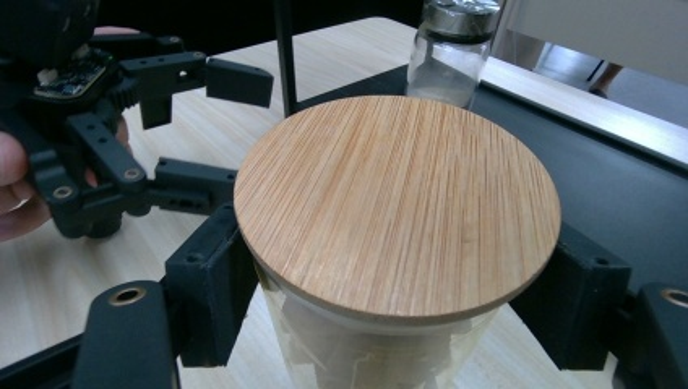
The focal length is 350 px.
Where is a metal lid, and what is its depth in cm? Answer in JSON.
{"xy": [456, 18], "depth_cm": 24.4}
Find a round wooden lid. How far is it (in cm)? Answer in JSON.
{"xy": [398, 200], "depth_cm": 7.4}
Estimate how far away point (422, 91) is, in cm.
28.0
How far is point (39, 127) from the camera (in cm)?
16.9
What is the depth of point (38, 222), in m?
0.199
